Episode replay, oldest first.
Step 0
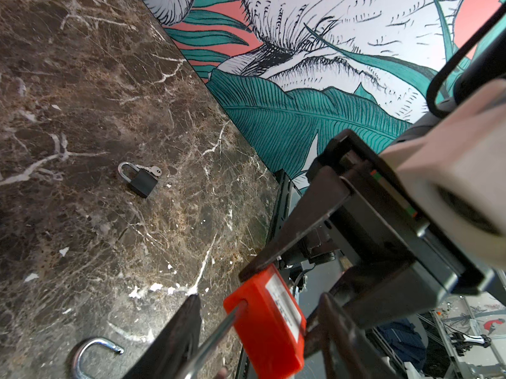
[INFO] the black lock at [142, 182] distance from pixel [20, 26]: 22.8 centimeters
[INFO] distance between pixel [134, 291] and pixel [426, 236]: 27.2 centimeters
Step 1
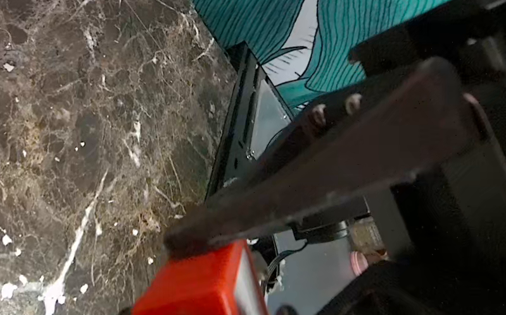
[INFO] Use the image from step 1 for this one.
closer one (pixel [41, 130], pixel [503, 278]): Pixel [503, 278]
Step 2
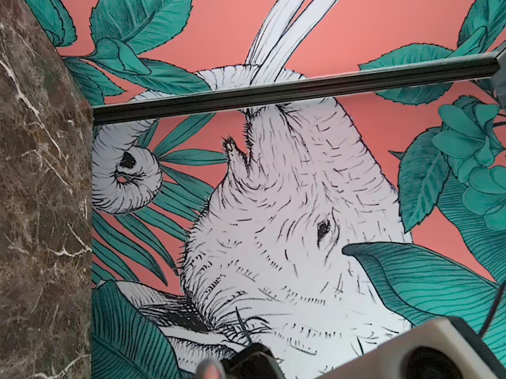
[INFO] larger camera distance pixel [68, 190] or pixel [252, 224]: Pixel [252, 224]
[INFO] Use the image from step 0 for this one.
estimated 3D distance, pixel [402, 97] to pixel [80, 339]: 73.1 centimeters
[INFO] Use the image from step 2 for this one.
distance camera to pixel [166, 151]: 84.4 centimeters
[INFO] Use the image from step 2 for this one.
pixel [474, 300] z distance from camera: 77.6 centimeters
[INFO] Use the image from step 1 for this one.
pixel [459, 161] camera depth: 11.5 centimeters
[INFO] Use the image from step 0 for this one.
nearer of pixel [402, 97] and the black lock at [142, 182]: The black lock at [142, 182]
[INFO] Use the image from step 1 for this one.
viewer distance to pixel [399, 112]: 10.2 centimeters
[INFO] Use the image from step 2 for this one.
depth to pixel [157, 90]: 82.3 centimeters
